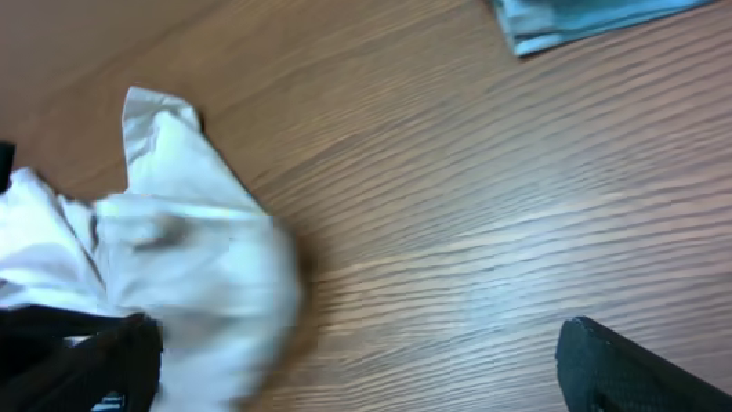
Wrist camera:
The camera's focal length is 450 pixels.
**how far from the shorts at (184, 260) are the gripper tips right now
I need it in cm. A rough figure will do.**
approx. 30cm

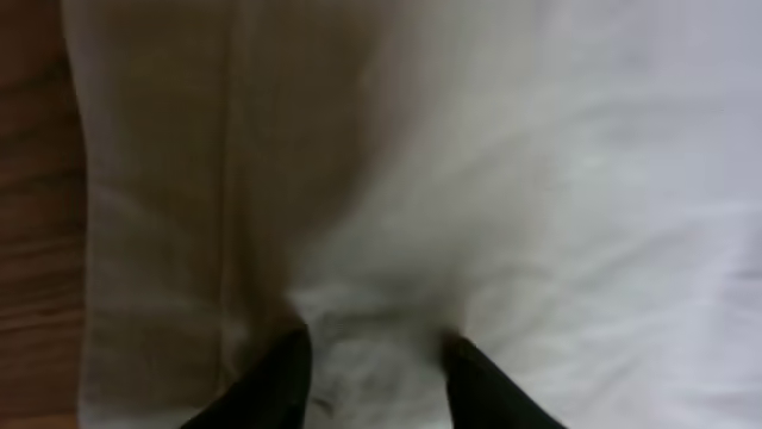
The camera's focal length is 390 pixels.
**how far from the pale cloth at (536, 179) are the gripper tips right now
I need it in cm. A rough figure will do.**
approx. 6cm

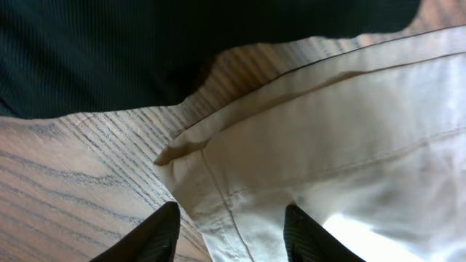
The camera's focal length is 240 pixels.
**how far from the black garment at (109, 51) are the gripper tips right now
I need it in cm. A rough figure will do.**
approx. 7cm

